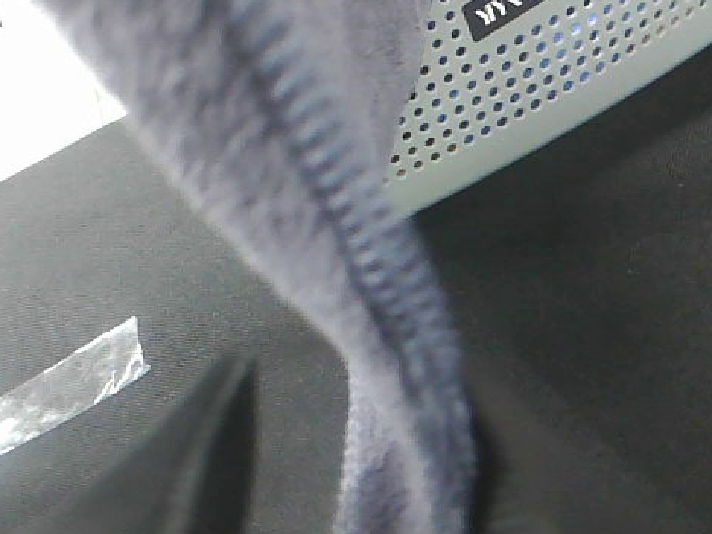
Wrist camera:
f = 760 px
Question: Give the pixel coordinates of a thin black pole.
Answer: Not found

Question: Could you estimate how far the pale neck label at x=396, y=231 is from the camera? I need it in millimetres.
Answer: Can't see any pale neck label

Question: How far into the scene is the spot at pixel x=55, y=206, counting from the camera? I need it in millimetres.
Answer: 588 mm

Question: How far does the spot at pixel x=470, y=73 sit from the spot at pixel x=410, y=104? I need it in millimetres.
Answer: 34 mm

